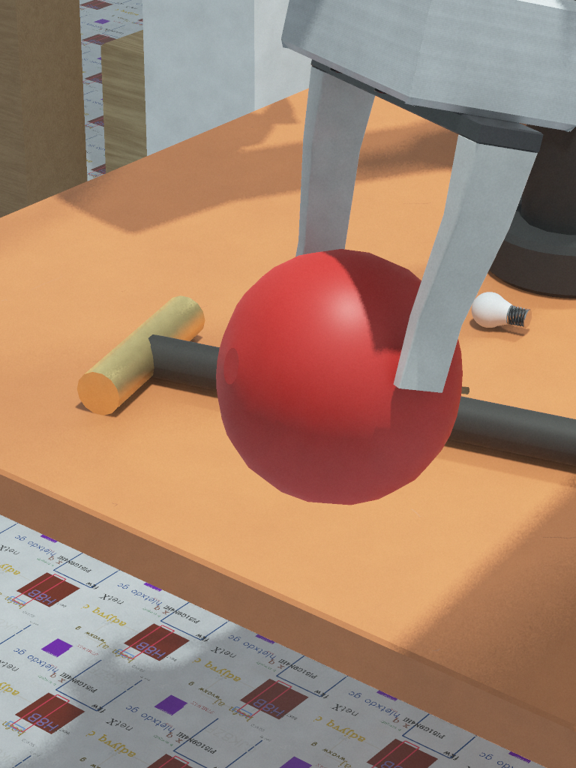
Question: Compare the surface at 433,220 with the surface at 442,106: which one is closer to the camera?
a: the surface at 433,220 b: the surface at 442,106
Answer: b

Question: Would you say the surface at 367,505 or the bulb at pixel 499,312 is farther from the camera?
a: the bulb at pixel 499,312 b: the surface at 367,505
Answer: a

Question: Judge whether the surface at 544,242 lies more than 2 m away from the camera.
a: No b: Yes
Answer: a

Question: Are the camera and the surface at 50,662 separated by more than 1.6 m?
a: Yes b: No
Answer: a

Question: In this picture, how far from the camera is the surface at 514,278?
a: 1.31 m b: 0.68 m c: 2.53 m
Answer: a

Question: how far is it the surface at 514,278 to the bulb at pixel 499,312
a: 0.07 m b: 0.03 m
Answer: a

